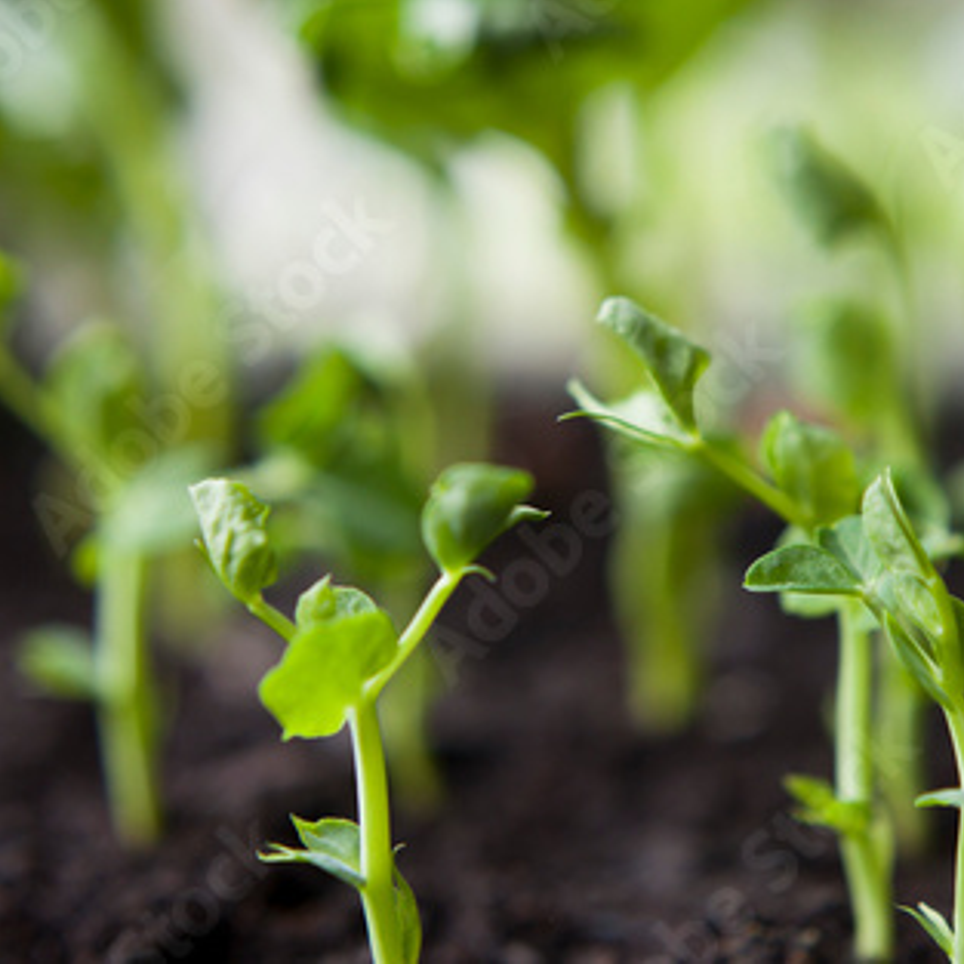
1. Give your best guess for how wide the green leaf located at (100, 395) is. (in cm)
about 1.1cm
2. How long is the green leaf located at (100, 395)? (in cm)
about 1.7cm
3. What depth does the camera see the green leaf located at (100, 395) at? (in cm)
about 21.0cm
